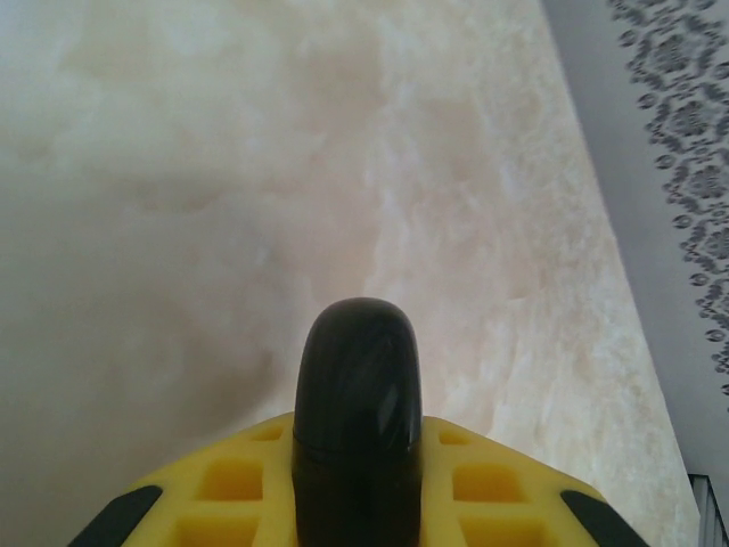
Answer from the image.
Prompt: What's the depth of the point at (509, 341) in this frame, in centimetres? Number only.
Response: 22

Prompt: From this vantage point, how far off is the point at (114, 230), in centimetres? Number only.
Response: 10

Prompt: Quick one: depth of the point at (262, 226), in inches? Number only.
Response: 5

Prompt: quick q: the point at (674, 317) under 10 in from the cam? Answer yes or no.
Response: No

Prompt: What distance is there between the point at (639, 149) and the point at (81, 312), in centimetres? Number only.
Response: 49

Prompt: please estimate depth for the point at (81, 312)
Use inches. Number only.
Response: 4

